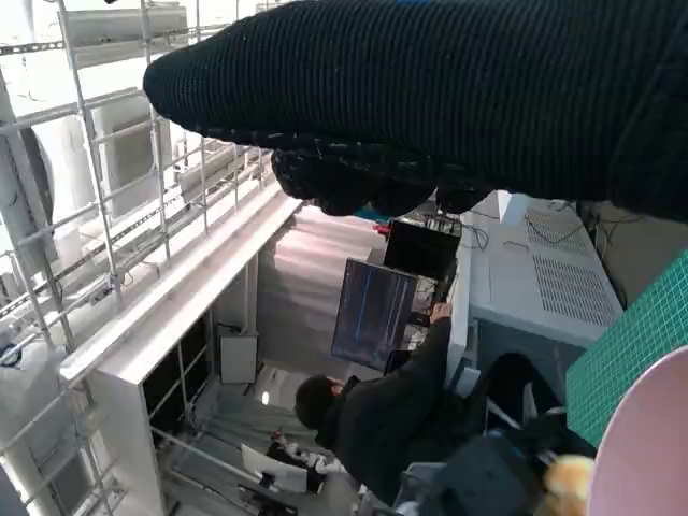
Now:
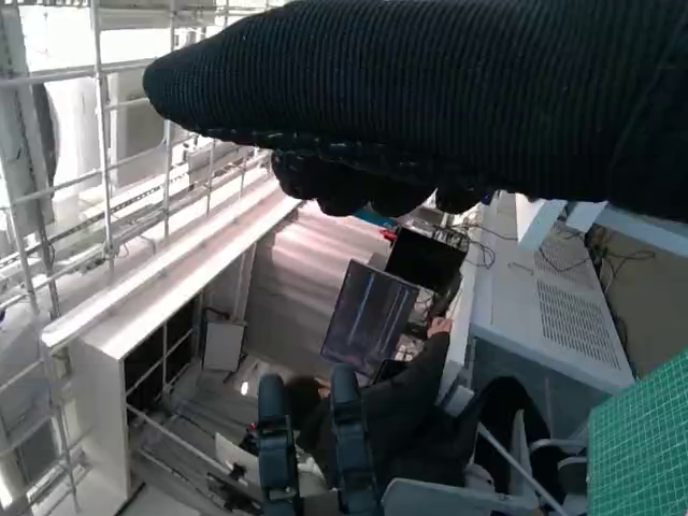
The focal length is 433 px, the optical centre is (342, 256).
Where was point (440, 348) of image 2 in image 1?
[443, 333]
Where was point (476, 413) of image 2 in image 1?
[484, 391]
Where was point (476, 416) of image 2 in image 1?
[485, 394]
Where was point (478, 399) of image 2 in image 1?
[486, 377]
